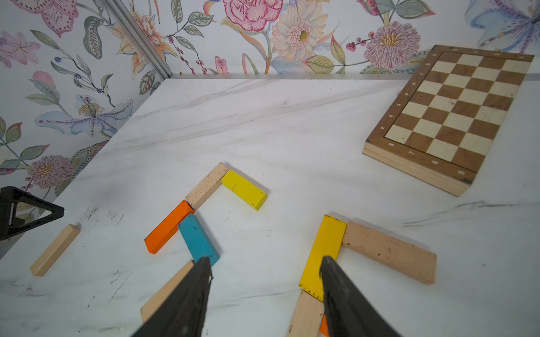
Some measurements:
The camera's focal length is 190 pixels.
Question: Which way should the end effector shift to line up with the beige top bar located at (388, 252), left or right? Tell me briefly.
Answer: Looks like right.

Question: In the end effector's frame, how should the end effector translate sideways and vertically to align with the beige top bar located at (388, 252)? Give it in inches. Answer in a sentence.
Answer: Move the gripper 5.6 inches to the right and 3.8 inches down.

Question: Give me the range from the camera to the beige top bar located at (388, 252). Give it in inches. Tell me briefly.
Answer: Roughly 8.5 inches from the viewpoint.

